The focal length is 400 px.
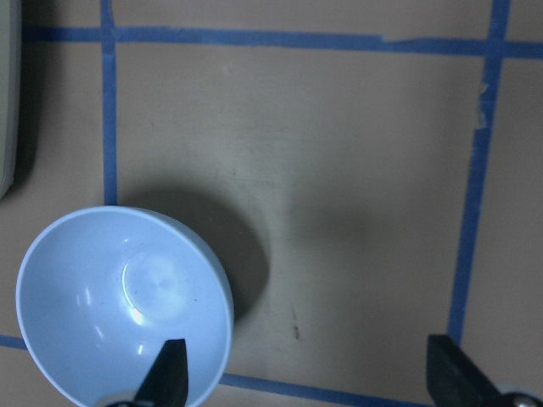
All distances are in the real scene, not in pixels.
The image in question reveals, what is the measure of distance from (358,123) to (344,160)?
0.078 ft

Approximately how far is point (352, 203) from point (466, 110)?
83 mm

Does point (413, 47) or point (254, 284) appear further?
point (254, 284)

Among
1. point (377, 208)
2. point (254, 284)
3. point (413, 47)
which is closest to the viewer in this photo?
point (413, 47)

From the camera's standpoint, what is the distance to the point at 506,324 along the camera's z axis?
0.248 meters

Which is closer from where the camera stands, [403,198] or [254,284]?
[403,198]

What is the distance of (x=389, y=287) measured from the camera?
0.257 meters

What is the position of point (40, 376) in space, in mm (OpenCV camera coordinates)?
(-189, 138, 313)

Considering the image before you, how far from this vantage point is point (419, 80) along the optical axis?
22.6 cm

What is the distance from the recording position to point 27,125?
27.0 cm

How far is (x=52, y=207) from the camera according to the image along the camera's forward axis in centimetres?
28.2

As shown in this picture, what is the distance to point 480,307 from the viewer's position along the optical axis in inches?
9.80

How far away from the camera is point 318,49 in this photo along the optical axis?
0.759 feet

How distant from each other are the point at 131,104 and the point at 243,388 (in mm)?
216

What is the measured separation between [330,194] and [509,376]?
16.6cm

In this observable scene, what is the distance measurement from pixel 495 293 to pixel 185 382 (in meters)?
0.199

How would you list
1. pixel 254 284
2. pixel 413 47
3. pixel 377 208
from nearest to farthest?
1. pixel 413 47
2. pixel 377 208
3. pixel 254 284

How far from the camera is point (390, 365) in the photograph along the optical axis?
269 millimetres

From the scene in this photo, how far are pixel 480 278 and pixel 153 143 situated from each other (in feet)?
0.737

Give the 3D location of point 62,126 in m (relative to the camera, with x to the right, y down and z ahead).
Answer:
(-0.146, -0.051, 0.267)

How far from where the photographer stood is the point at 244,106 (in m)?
0.245

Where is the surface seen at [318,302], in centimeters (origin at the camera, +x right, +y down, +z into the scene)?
(2.7, 6.7, 26.7)

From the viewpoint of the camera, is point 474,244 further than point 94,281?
No
